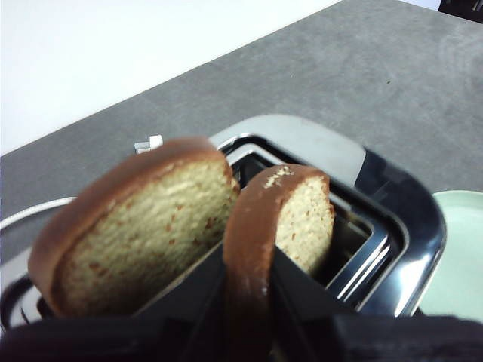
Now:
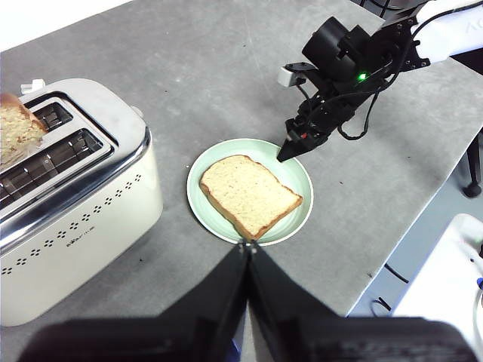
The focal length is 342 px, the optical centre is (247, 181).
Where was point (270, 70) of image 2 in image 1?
[434, 107]
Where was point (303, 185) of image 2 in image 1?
out of view
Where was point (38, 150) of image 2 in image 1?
hidden
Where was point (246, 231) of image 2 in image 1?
out of view
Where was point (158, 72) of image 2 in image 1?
hidden
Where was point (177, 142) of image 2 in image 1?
hidden
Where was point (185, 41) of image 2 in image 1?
[314, 83]
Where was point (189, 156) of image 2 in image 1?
hidden
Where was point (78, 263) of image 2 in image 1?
out of view
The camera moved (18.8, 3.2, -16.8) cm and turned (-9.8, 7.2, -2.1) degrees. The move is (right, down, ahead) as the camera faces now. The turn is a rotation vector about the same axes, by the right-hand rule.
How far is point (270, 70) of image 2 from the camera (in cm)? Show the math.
Match in image 1: (434, 107)
Lens distortion: small
Without the rotation = (434, 107) rotated by (9.8, -7.2, 2.1) degrees = (393, 56)
Disparity in x = 393 - 270 = 123 px
Pixels from centre = 393 - 247 = 146 px
Depth = (focal length * move right - pixels from centre * move ahead) / disparity = (342 * 18.8 - 146 * (-16.8)) / 123 = (6429.6 - (-2452.8)) / 123 = 8882.4 / 123 = 72.2 cm
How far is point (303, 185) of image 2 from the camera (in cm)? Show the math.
Match in image 1: out of view, so can't triangulate
Depth by eye: about 54.7 cm
